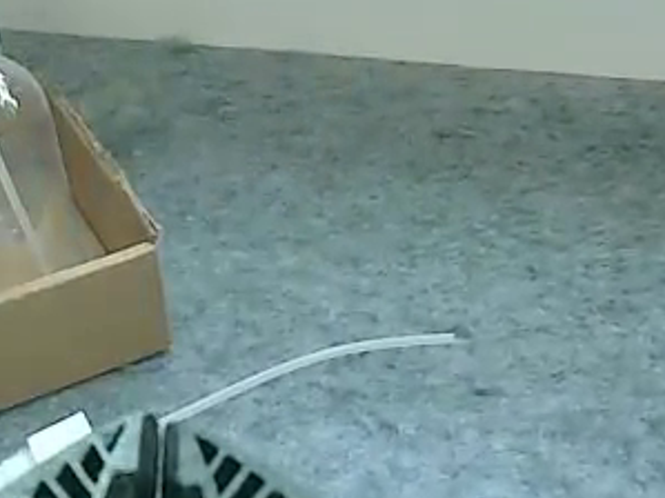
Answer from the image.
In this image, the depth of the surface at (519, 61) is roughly 18.2 inches.
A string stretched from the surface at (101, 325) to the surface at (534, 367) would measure 5.1 inches.
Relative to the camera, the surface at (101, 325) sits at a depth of 11.6 inches.
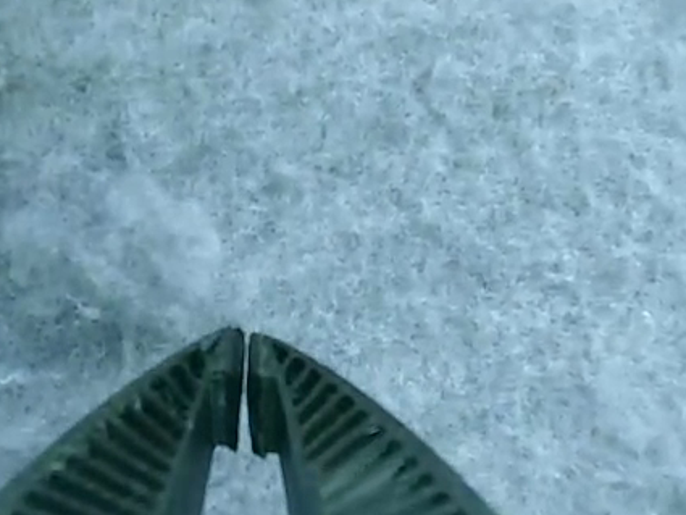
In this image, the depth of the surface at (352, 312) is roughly 6.4 inches.
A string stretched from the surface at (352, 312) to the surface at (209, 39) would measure 3.0 inches.
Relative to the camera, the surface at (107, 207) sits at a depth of 6.3 inches.
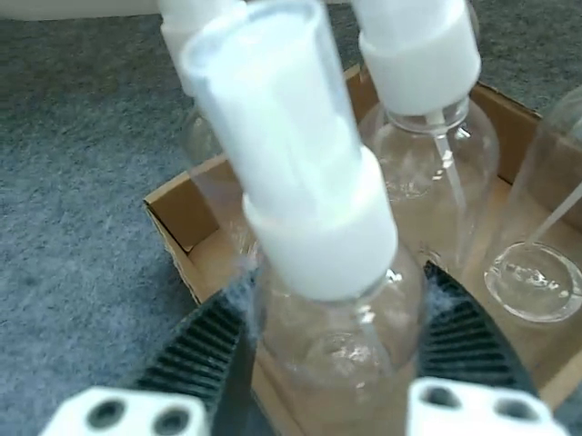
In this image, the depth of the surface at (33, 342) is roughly 7.7 inches.
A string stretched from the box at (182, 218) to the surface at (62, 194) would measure 3.8 inches.
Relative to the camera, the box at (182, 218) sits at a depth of 7.9 inches.
